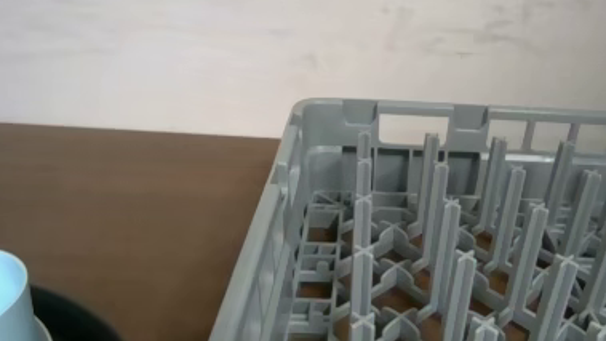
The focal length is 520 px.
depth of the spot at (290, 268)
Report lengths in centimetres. roughly 34.6 centimetres
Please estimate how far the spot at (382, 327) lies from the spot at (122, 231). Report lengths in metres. roughly 0.250 metres
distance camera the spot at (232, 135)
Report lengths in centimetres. roughly 65.2 centimetres
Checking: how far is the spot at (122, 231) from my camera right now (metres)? roughly 0.461 metres
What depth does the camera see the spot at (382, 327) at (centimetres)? roughly 32.3 centimetres
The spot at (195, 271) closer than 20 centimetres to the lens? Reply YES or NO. NO
